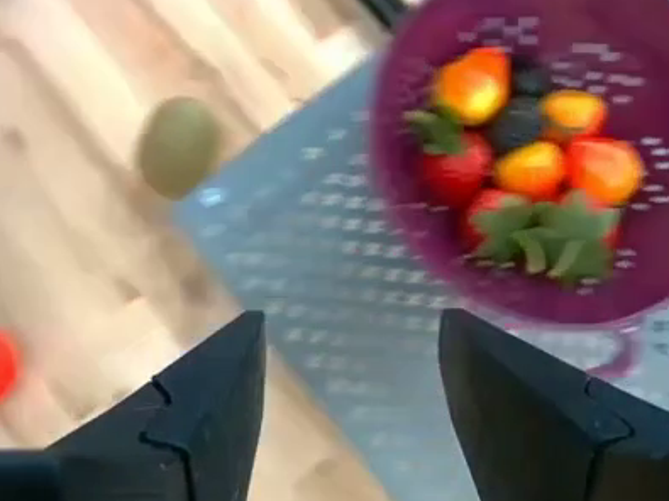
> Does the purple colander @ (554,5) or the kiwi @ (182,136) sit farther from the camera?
the kiwi
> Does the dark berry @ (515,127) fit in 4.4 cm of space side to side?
yes
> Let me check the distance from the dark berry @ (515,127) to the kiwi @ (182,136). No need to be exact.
~22 cm
